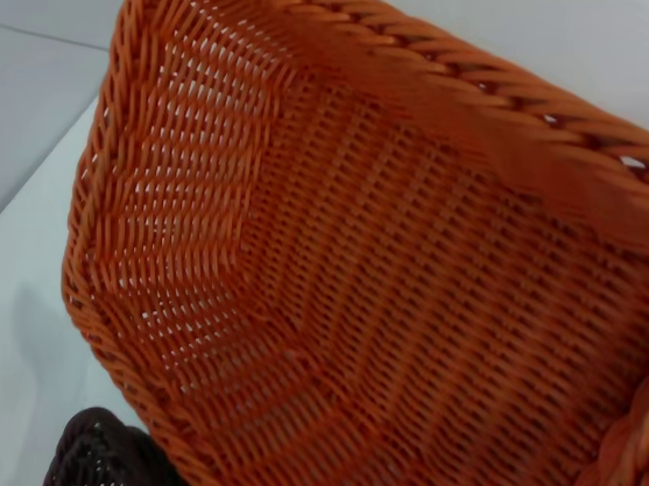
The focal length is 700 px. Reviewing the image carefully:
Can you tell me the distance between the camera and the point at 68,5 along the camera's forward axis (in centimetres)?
40.3

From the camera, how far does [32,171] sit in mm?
555

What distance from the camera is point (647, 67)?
9.84 inches

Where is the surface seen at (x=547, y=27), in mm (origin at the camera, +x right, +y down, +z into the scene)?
(85, -83, 276)

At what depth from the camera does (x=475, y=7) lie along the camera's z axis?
297 millimetres

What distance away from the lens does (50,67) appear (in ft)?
1.48

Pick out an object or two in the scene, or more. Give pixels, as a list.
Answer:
- orange basket (382, 291)

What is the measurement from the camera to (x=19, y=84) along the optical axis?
0.46 m

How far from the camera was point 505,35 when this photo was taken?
0.943 ft

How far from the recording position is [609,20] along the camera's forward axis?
0.26m
